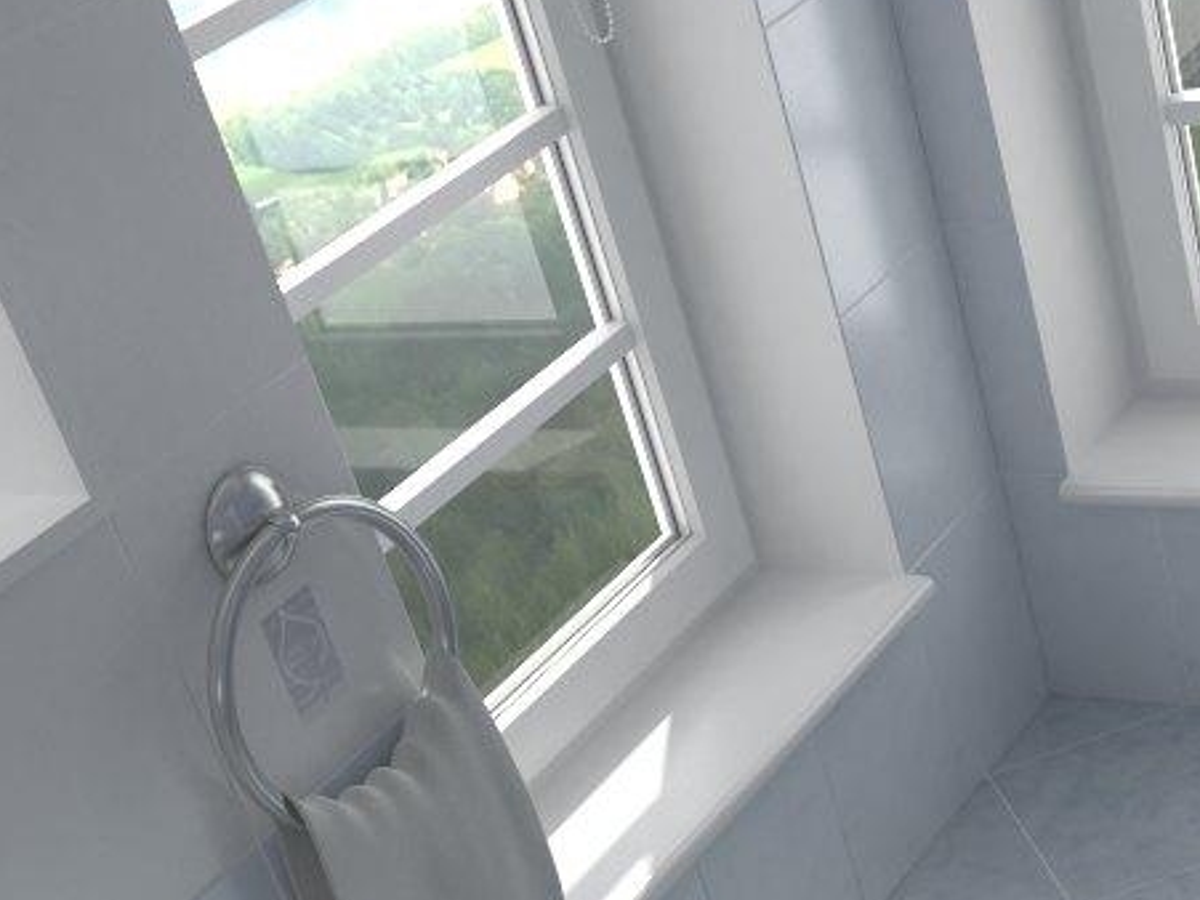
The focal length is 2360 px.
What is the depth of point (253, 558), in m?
1.988
